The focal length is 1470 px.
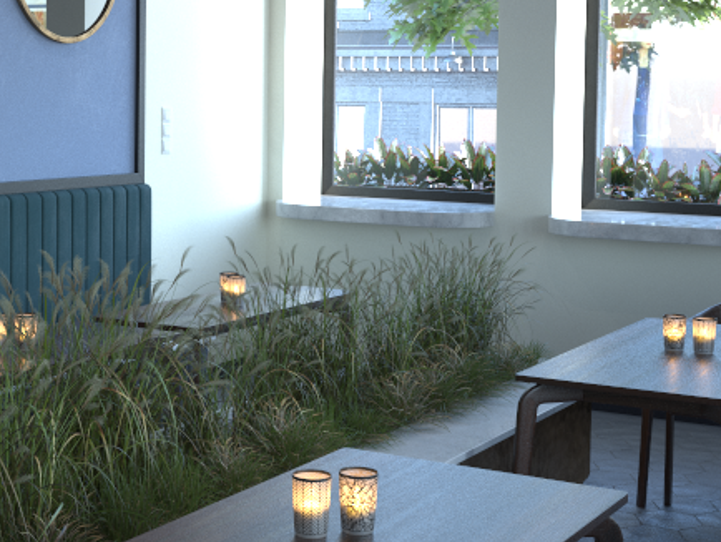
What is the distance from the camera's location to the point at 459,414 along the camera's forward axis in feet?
17.8

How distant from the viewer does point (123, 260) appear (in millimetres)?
7250

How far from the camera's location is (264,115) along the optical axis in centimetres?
854

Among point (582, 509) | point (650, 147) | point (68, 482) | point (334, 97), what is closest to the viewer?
point (582, 509)

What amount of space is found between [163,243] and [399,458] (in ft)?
14.1

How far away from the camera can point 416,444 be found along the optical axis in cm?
494

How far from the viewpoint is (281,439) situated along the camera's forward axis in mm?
4581

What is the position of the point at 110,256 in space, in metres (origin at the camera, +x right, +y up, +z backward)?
(-1.22, 0.07, -7.15)

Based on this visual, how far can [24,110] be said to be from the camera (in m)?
6.59

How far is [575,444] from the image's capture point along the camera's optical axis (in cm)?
599

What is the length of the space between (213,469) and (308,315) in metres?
0.67

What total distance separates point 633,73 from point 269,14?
2071 mm

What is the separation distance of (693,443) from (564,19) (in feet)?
7.46

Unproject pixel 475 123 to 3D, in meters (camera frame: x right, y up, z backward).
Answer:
(0.66, 0.85, -8.55)

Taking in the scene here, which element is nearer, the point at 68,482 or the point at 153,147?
the point at 68,482

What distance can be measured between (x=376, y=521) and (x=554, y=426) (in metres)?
2.78

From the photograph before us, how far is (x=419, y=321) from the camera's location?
5739 millimetres

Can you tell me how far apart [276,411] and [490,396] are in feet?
4.20

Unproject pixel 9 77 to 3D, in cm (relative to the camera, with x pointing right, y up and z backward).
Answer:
(-158, 87, -647)

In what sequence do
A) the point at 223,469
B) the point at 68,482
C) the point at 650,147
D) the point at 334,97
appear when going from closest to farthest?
the point at 68,482, the point at 223,469, the point at 650,147, the point at 334,97

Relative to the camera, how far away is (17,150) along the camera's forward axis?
657cm

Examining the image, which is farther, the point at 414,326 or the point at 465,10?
the point at 465,10

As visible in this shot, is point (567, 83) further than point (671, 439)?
Yes
